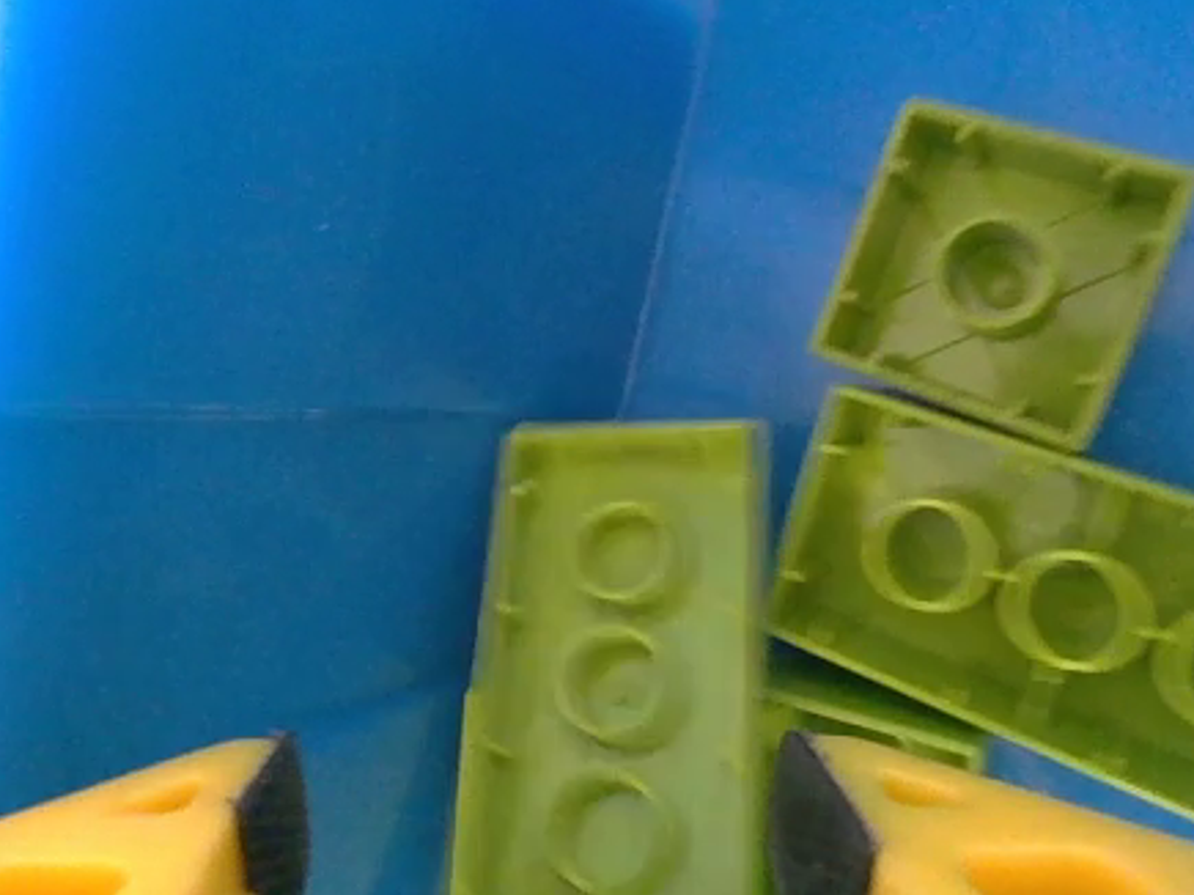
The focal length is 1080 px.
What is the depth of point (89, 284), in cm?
8.3
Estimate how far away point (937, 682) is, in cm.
12.1
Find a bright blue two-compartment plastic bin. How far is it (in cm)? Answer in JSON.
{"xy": [231, 248], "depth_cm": 9.5}
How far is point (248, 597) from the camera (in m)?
0.106
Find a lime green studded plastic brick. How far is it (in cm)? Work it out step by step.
Position in the image: (613, 728)
Endpoints: (468, 703), (761, 717)
Size in pixels = √((761 − 468)² + (717 − 703)²) = 293 px
Actual size ≈ 3.5 cm
Depth = focal length × actual size ÷ size in pixels = 1080 × 3.5 ÷ 293 = 12.9 cm
